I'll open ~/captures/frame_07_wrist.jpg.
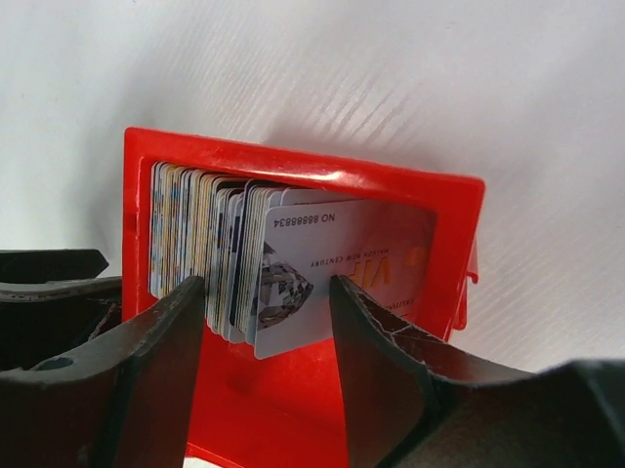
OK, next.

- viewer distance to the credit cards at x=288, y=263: 5 inches
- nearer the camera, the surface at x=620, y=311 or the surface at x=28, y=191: The surface at x=620, y=311
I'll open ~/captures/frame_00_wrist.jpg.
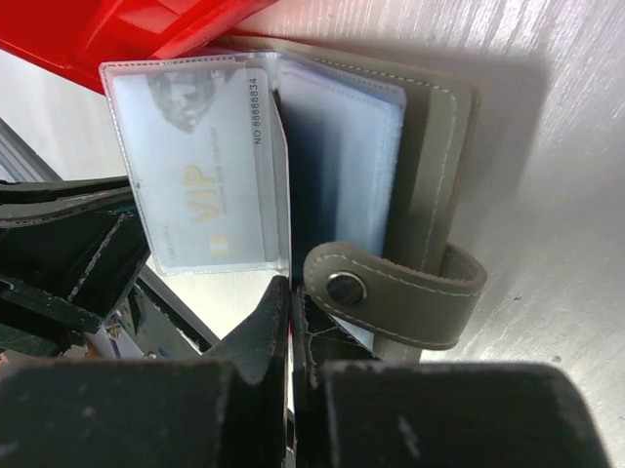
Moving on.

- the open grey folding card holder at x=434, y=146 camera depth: 4 inches
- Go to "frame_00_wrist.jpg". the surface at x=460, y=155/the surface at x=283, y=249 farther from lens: The surface at x=283, y=249
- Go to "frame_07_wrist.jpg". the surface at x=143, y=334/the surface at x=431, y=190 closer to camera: The surface at x=143, y=334
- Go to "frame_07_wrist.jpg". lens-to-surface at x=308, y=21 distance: 8 inches
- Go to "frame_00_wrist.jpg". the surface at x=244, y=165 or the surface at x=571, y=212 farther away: The surface at x=244, y=165
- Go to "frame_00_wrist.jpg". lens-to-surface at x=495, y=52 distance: 4 inches
